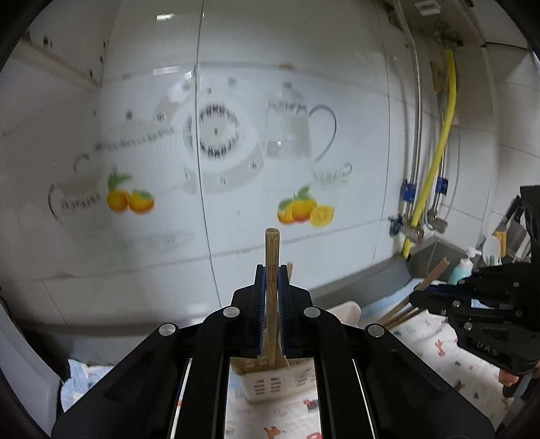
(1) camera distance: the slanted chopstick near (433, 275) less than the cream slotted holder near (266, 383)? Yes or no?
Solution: Yes.
